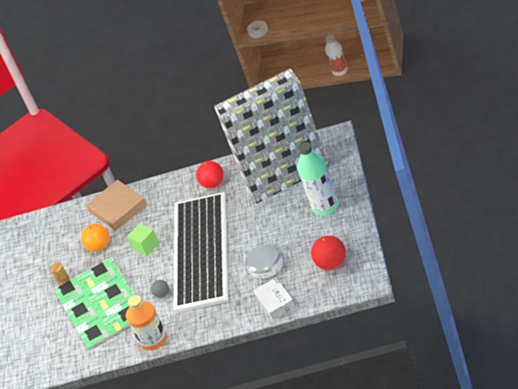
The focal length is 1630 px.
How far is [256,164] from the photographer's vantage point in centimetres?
391.2

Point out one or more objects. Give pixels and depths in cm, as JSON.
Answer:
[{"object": "bottle", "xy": [146, 323], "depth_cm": 368.0}, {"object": "ball", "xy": [159, 288], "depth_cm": 382.0}]

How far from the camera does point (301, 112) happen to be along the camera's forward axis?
3869 mm

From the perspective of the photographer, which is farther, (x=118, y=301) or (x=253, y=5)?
(x=253, y=5)

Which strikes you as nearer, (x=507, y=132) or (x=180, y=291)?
(x=180, y=291)

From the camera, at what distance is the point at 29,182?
4.85m

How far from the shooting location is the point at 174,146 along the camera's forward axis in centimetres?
550.7

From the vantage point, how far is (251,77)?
5.53 metres

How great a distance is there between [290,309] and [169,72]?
2.23 metres

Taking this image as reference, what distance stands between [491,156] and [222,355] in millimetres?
1056

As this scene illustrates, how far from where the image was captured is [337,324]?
4748 millimetres

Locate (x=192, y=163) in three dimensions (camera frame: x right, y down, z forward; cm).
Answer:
(-22.3, -10.4, 542.1)

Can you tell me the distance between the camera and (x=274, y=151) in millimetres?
3909

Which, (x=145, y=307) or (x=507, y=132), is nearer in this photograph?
(x=145, y=307)

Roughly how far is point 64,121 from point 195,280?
6.741 feet

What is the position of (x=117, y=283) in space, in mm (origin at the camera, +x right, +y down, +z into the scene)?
(-340, 213, 3909)

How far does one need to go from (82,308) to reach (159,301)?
191 mm

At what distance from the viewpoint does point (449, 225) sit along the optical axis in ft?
16.09
